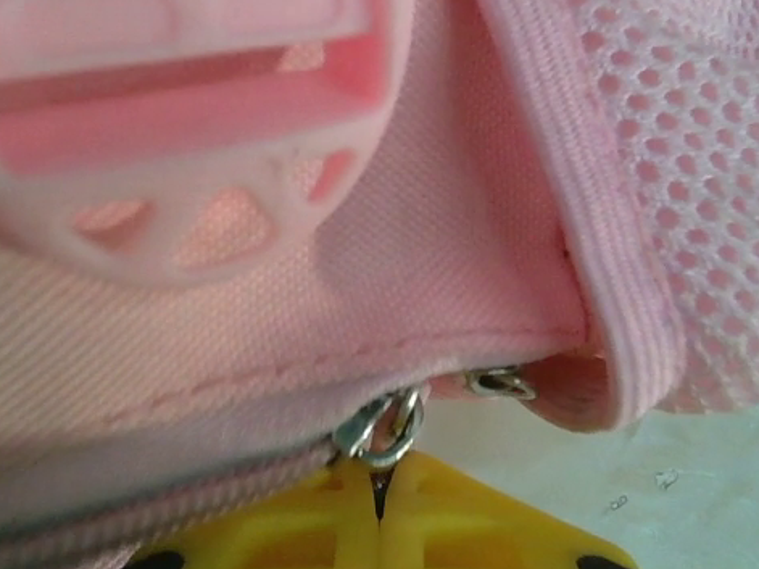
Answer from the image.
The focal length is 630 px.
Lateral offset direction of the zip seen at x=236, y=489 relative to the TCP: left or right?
My answer: left.
